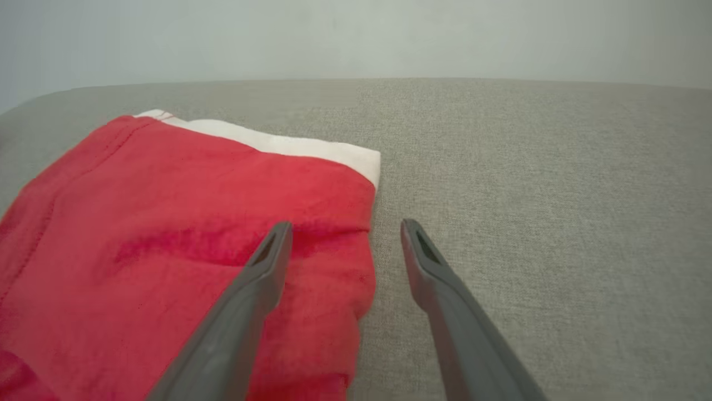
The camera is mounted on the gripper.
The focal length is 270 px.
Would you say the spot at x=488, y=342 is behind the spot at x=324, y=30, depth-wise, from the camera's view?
no
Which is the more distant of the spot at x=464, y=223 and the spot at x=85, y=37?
the spot at x=85, y=37
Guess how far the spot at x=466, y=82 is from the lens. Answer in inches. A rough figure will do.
about 11 inches
